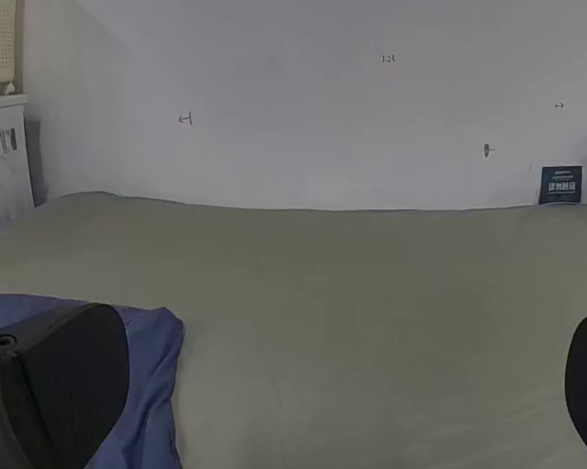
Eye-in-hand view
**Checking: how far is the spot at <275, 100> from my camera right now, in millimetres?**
1079 mm.

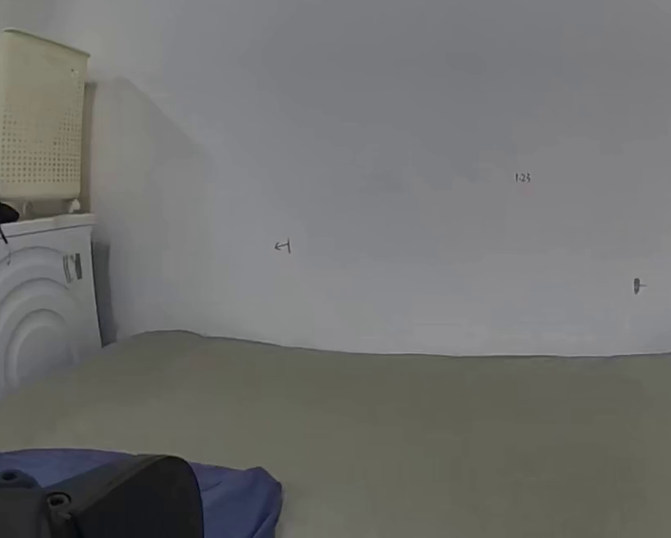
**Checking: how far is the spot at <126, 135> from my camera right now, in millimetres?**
1182 mm.

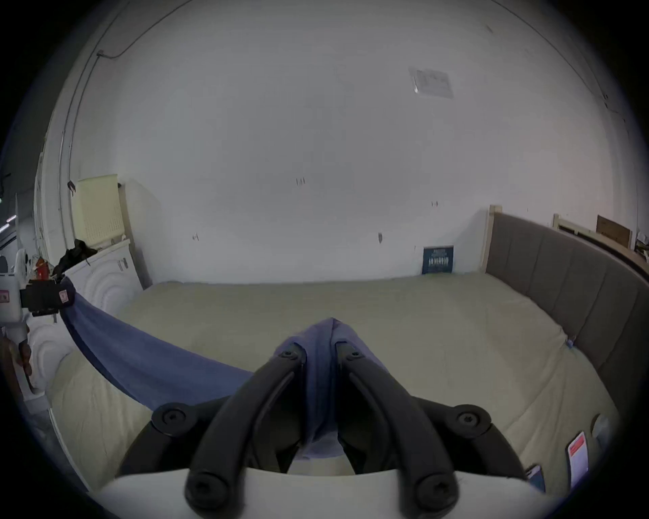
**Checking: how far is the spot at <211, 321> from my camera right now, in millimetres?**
625 mm.

